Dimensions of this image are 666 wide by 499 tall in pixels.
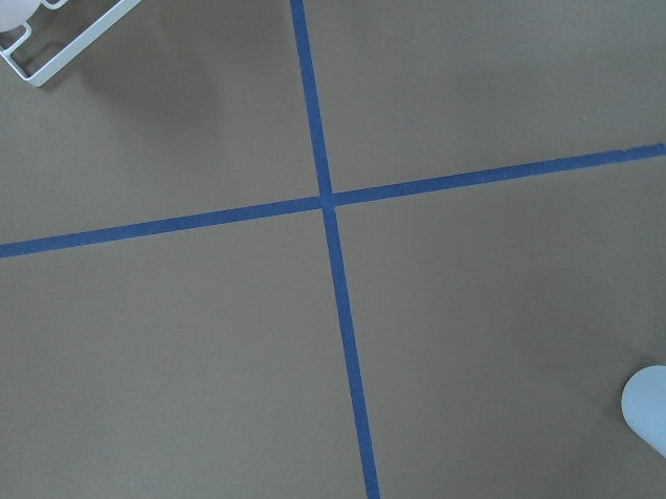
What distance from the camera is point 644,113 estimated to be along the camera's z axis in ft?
1.245

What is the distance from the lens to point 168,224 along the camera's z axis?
1.222ft

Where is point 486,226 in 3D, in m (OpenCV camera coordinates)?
(0.119, -0.018, 0.377)

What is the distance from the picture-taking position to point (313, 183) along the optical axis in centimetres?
37.5

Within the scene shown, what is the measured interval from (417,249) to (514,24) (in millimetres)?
191

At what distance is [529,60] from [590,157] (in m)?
0.089

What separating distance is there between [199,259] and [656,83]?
381mm

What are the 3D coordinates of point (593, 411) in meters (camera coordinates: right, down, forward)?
(0.203, 0.127, 0.378)

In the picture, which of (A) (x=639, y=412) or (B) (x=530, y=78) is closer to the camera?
(A) (x=639, y=412)

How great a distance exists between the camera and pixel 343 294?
37.5cm

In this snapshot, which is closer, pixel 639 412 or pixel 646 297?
pixel 639 412

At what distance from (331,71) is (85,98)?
18.9cm

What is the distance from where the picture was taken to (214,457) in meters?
0.373

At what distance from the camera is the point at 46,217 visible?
37.1cm

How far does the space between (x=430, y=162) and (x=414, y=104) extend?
4.7 cm

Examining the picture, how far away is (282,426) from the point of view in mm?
373

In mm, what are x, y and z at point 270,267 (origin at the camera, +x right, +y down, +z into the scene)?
(-48, 14, 374)

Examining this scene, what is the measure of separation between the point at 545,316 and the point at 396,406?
0.442ft

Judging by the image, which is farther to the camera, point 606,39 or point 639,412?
point 606,39

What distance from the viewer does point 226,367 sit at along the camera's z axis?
373 mm

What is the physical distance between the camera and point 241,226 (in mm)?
374
